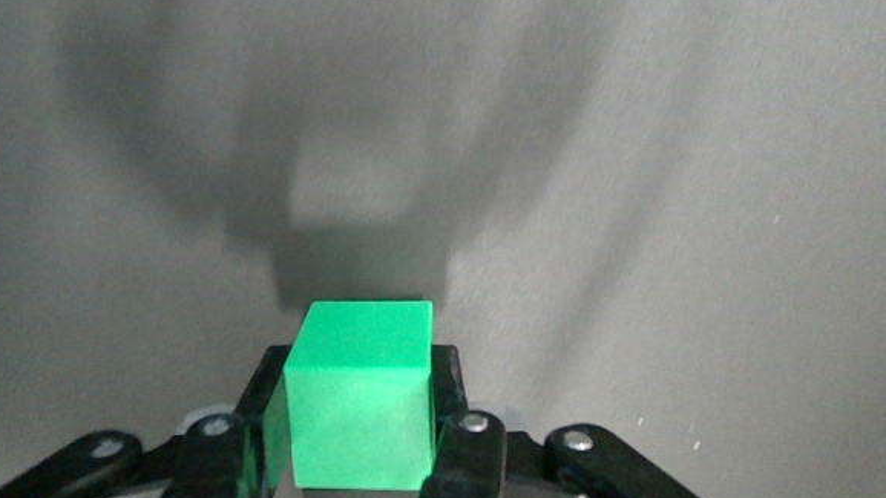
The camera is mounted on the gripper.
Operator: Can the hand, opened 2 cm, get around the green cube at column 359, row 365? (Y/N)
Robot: N
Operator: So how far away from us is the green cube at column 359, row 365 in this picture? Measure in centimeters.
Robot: 14.0
